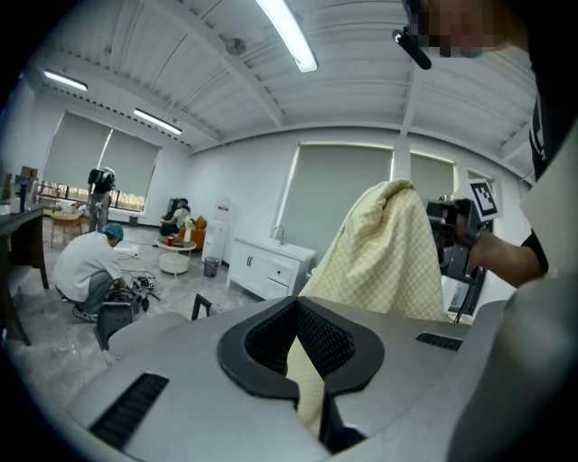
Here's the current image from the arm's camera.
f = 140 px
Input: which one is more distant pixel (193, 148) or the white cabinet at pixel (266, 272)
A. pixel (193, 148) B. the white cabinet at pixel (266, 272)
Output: A.
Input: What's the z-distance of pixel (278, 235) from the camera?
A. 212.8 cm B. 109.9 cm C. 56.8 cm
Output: A.
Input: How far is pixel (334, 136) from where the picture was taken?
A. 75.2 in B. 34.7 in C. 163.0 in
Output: A.
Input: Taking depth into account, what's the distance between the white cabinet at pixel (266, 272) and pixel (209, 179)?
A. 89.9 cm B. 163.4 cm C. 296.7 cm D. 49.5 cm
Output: C.
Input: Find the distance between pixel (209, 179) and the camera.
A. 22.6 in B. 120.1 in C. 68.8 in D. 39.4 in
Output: B.
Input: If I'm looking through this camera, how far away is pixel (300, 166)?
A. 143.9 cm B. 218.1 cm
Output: B.
